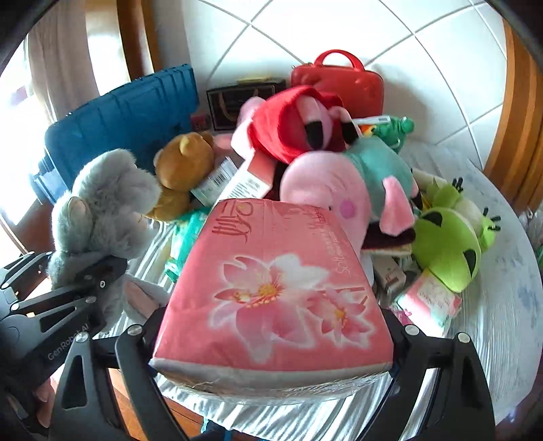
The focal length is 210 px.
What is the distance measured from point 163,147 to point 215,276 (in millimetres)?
529

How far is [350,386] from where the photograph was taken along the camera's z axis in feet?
0.216

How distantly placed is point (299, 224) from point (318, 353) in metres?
0.078

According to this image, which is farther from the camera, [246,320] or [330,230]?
[330,230]

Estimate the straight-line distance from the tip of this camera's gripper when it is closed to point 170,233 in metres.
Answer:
0.309

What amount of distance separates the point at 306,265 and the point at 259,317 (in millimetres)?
36

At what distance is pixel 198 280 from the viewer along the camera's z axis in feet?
0.279

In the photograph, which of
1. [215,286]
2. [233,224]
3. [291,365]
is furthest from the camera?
[233,224]

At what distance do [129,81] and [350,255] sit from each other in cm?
105.2

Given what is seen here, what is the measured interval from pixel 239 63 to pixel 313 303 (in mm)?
877

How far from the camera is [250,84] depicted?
572 millimetres

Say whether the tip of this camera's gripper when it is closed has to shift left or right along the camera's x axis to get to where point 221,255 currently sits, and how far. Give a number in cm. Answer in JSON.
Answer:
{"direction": "left", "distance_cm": 2.5}

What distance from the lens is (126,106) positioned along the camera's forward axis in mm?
315

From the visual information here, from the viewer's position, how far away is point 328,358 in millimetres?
61

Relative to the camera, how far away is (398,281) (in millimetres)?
237

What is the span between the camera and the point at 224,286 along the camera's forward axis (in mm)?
85

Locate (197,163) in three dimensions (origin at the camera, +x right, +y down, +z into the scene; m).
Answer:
(-0.116, -0.104, 0.302)

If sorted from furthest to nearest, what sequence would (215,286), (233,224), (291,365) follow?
(233,224) → (215,286) → (291,365)

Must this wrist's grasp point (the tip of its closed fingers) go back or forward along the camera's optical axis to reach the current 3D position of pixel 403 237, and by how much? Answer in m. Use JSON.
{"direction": "forward", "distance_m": 0.057}

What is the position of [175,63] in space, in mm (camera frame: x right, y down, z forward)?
(-423, -737, 632)

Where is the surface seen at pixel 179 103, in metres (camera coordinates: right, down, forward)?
(-0.273, -0.380, 0.498)

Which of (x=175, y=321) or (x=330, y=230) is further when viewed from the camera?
(x=330, y=230)

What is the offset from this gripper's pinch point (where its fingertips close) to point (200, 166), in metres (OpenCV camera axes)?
(-0.112, -0.137, 0.177)

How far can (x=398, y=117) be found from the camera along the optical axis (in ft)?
1.976

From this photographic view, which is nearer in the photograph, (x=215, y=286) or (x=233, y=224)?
(x=215, y=286)

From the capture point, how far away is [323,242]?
0.115 m

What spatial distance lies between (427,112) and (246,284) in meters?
0.893
